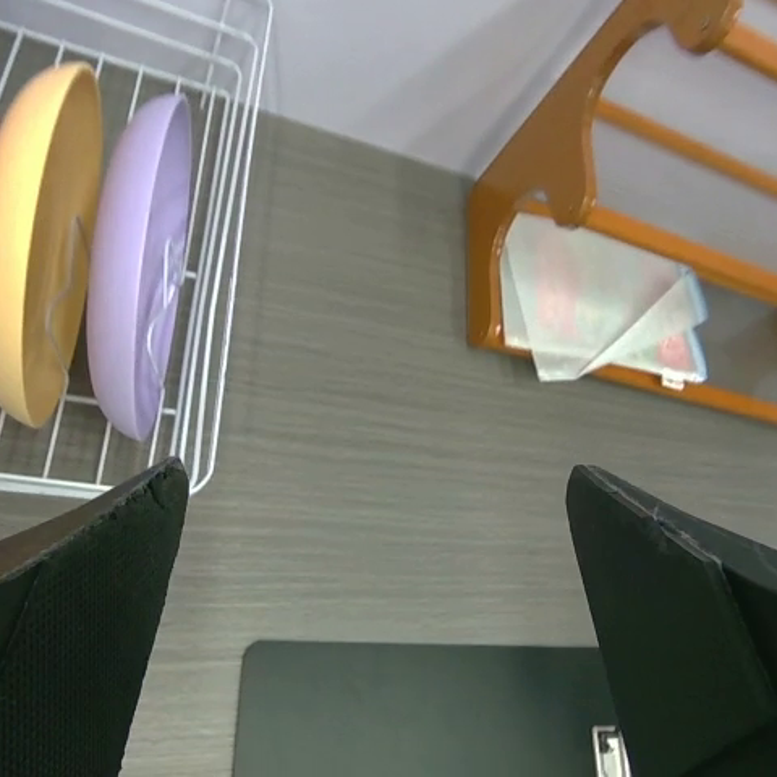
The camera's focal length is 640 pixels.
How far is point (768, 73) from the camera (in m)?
0.408
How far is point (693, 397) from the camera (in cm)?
65.0
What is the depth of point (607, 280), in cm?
63.4
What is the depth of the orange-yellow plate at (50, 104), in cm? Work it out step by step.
Actual size ≈ 16.9 cm
Edge pixels: (11, 415), (55, 67)
Size in pixels = √((55 − 11)² + (415 − 67)²) = 351 px
Depth = focal length × actual size ÷ size in pixels = 640 × 16.9 ÷ 351 = 30.8 cm
